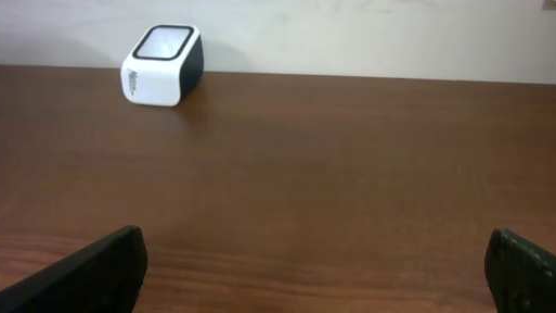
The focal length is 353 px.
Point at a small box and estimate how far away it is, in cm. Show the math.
Location: (163, 65)
Endpoints: (121, 65), (203, 65)
Apparent size = 203 - 121 = 82 px
Actual size: about 11.9 cm
Distance = focal length * actual size / apparent size = 353 * 11.9 / 82 = 51.2 cm
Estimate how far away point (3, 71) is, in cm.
61.8
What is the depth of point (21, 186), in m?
0.361
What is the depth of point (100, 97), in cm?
53.7
